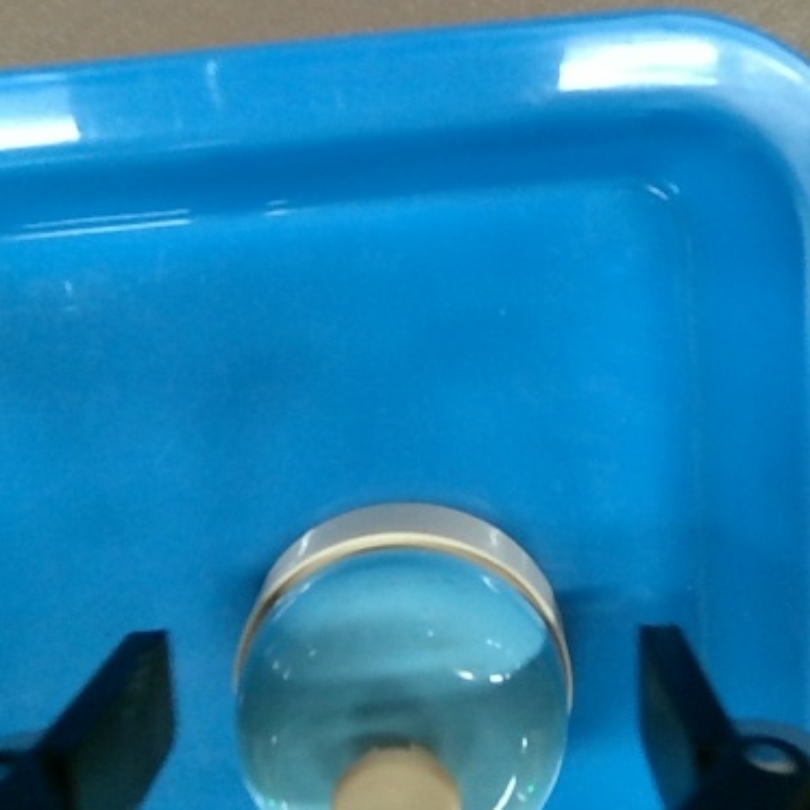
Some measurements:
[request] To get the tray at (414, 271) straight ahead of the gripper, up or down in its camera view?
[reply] up
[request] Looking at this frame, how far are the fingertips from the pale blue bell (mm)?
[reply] 32 mm
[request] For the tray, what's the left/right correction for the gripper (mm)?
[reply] right 3 mm
